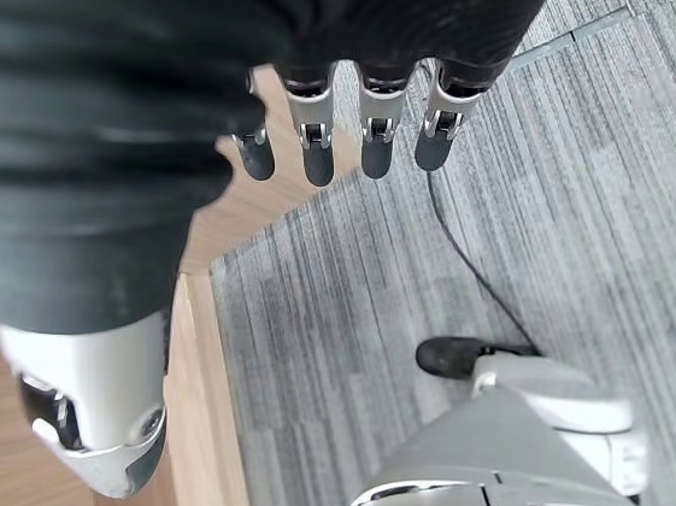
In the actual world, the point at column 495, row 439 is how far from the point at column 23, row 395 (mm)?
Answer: 199
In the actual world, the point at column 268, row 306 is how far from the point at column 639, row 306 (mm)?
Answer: 592
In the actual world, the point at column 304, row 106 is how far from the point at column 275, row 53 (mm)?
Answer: 71
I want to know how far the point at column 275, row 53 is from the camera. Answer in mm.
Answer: 60
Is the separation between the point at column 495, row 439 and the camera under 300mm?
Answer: yes
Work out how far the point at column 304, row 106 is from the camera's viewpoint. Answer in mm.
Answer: 129
